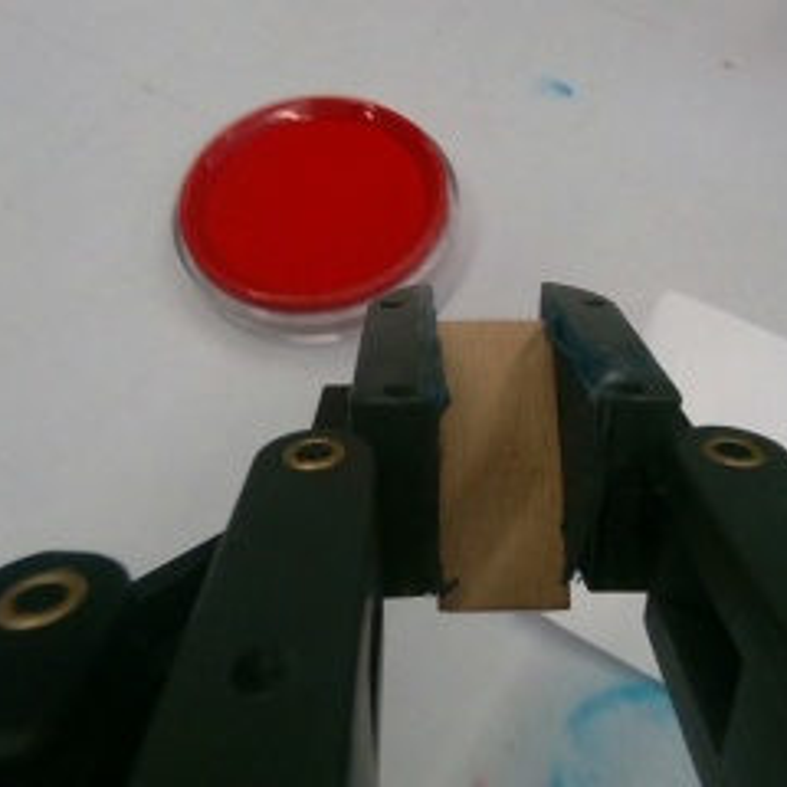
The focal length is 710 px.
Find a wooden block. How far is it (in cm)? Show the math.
Position in the image: (500, 434)
Opposite edges: (504, 322), (504, 608)
Apparent size = 608 − 322 = 286 px
Physical size ≈ 3.9 cm
Depth = focal length × physical size / apparent size = 710 × 3.9 / 286 = 9.7 cm
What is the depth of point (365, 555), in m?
0.063
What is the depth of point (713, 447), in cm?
7.9
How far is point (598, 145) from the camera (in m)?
0.227
